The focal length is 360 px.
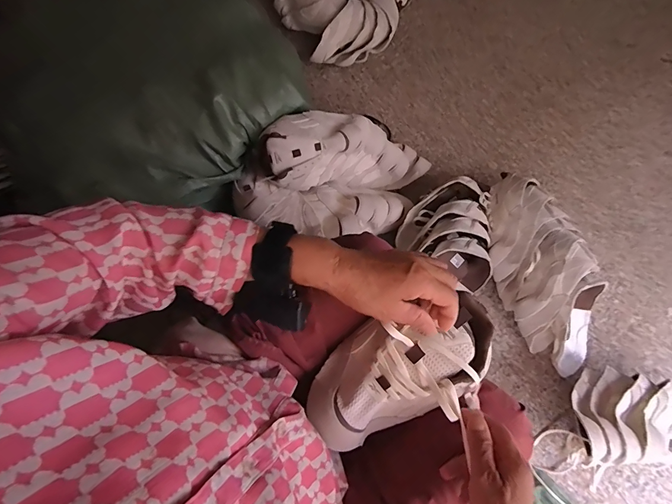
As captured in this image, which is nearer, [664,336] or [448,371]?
[448,371]

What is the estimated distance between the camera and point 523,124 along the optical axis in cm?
101.3

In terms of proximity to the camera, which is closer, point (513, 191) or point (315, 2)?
point (513, 191)

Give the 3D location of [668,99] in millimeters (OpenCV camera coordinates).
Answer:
(952, -436, 1040)

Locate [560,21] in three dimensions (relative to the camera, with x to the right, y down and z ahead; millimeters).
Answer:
(703, -725, 1138)

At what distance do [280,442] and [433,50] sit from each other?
115.6cm

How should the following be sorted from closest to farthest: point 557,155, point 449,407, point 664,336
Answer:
point 449,407
point 664,336
point 557,155

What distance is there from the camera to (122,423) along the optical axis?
8.95 inches

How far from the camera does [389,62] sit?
1076 millimetres

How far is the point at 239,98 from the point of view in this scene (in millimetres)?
759

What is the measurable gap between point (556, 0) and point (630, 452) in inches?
50.16

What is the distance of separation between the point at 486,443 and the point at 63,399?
1.146 ft

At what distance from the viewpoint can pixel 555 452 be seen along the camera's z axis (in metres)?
0.777

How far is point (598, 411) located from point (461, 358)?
47.0 cm

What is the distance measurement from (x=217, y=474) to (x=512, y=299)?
0.730 m

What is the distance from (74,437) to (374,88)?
1065 mm

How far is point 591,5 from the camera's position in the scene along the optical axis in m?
1.148

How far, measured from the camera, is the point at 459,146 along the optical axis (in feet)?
3.258

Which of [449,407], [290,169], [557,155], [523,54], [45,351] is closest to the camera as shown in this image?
[45,351]

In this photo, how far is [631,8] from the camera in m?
1.136

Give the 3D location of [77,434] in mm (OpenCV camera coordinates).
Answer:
(-147, 104, 206)

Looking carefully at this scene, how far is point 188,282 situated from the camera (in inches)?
12.89

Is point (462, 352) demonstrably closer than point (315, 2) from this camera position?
Yes
